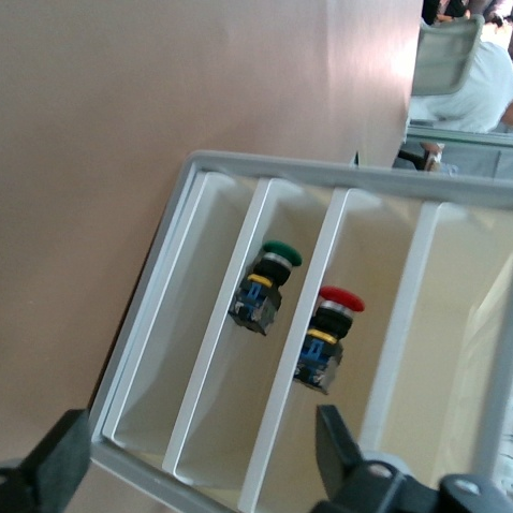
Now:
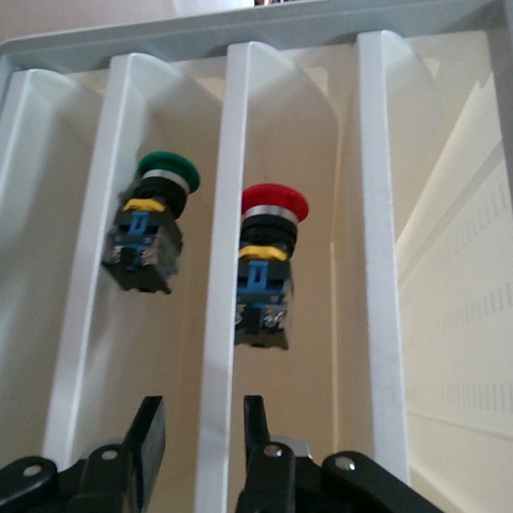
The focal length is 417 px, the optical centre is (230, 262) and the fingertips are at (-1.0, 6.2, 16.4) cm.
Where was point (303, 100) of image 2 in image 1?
[385, 221]
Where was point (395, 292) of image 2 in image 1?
[388, 389]
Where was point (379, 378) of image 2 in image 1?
[364, 434]
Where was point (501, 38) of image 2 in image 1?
out of view
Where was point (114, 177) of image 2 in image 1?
[247, 255]
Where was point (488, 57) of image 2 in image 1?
out of view
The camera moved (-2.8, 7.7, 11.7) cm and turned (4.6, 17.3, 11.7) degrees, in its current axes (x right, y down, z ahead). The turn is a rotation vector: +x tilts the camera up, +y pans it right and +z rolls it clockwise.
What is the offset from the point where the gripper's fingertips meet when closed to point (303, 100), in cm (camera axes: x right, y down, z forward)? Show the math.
Same point in image 1: (385, 221)
Lens distortion: small
Corrected for the turn = (385, 221) rotated by (-4.6, -17.3, -11.7) degrees = (245, 240)
Shift in y = 240 - 100 = 140 px
Pixels from centre = 240 - 262 = -22 px
Depth = (focal length * move down - pixels from centre * move ahead) / shift = (417 * 7.7 - (-22) * 11.7) / 140 = (3210.9 - (-257.4)) / 140 = 3468.3 / 140 = 24.8 cm
Right of the camera = (x - centre x) * depth / focal length = (303 - 230) * 24.8 / 417 = 4.3 cm
Down from the camera = (y - centre y) * depth / focal length = (100 - 262) * 24.8 / 417 = -9.6 cm
From the fingertips = (right, down, depth) - fingertips = (4.3, -9.6, 24.8) - (-1.0, 6.2, 16.4) = (5.3, -15.8, 8.4) cm
Between the fingers? no
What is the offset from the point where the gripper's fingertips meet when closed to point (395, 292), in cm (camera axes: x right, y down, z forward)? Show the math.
Same point in image 1: (388, 389)
Lens distortion: small
Corrected for the turn = (388, 389) rotated by (-4.6, -17.3, -11.7) degrees = (282, 395)
Shift in x = 282 - 395 = -113 px
Pixels from centre = 282 - 230 = 52 px
Depth = (focal length * move right - pixels from centre * move ahead) / shift = (417 * (-2.8) - 52 * 11.7) / (-113) = (-1167.6 - 608.4) / (-113) = -1776 / (-113) = 15.7 cm
Right of the camera = (x - centre x) * depth / focal length = (395 - 230) * 15.7 / 417 = 6.2 cm
Down from the camera = (y - centre y) * depth / focal length = (292 - 262) * 15.7 / 417 = 1.1 cm
From the fingertips = (right, down, depth) - fingertips = (6.2, 1.1, 15.7) - (-1.0, 6.2, 16.4) = (7.2, -5.1, -0.7) cm
Between the fingers? no
